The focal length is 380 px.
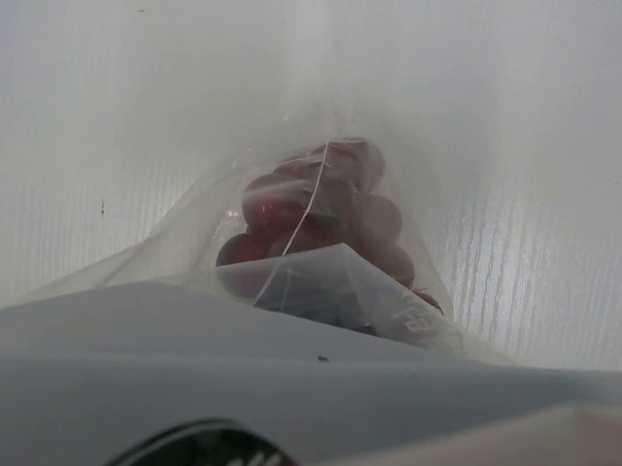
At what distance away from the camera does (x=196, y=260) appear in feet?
0.551

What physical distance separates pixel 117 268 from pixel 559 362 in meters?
0.194

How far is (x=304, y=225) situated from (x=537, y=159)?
0.314ft

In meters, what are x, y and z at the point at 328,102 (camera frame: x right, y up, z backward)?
(0.007, 0.055, -0.157)

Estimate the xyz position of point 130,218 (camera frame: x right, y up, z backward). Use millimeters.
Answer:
(-82, 8, -172)

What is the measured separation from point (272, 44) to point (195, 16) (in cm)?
3.6

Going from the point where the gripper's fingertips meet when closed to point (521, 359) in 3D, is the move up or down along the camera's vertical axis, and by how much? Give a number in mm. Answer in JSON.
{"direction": "down", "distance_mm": 31}

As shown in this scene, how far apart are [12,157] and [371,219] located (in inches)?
6.65

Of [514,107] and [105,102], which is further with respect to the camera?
[105,102]

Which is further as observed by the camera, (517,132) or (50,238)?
(50,238)

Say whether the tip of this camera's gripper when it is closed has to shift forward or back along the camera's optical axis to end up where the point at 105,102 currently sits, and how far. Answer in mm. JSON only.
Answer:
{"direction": "forward", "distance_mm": 20}

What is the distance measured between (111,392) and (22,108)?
7.76 inches

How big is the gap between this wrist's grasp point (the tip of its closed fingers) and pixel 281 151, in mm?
57

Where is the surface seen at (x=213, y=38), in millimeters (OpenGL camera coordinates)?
(-41, 84, -161)

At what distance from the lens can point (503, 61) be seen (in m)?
0.147

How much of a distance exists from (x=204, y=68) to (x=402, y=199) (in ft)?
0.331

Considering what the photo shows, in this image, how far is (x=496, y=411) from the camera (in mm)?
32

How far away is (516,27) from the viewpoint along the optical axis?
0.146 metres

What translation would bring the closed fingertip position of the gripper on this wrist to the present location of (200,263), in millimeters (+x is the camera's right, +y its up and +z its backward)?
(-45, 8, -19)

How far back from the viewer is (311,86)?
0.515 feet

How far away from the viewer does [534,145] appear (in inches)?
5.84

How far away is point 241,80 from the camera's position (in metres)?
0.160

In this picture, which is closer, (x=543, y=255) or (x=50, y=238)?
(x=543, y=255)

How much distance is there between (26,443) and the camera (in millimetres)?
30

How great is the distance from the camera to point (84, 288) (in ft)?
0.566
